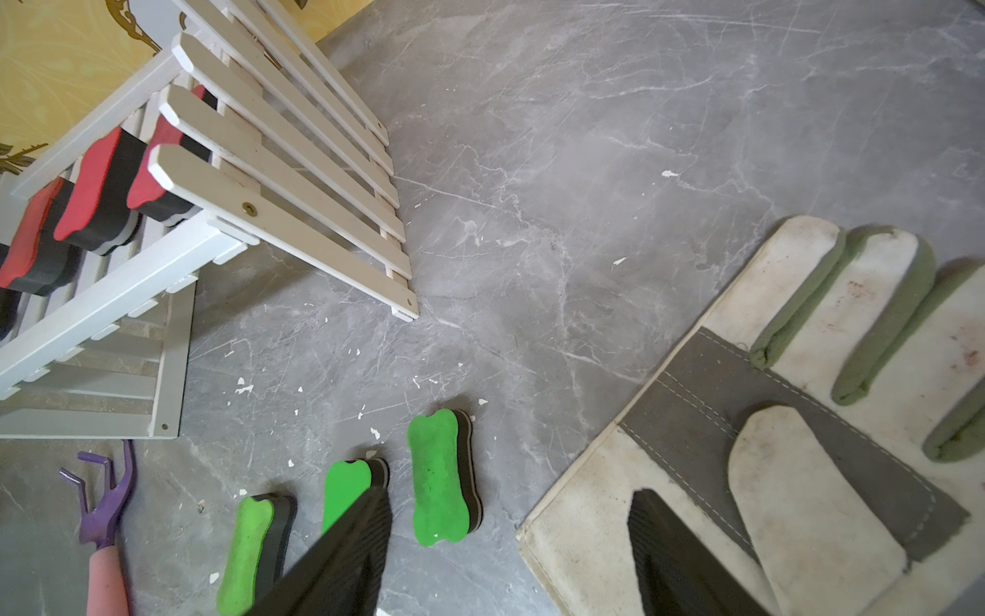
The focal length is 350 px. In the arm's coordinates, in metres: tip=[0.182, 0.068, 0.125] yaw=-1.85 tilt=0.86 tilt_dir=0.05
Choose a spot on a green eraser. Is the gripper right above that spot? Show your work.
Green eraser: at (439, 435)
Going straight down, the gripper lands at: (577, 472)
Gap right in the picture ~ -0.084 m
Gap up in the picture ~ 0.018 m
Picture right, in the arm's axes = (cos(yaw), sin(yaw)) = (cos(-1.85), sin(-1.85)) = (-0.276, -0.961)
Picture up, in the arm's axes = (-sin(yaw), cos(yaw)) = (0.961, -0.276)
Move = gap right * picture right + gap up * picture up = -0.084 * (-0.276, -0.961) + 0.018 * (0.961, -0.276) = (0.040, 0.076) m
Target = tip + move = (0.182, 0.068) + (0.040, 0.076) = (0.222, 0.144) m
Distance to move = sqrt(0.040**2 + 0.076**2) = 0.086 m
Lined up (within 0.02 m)? 0.086 >= 0.02, so no
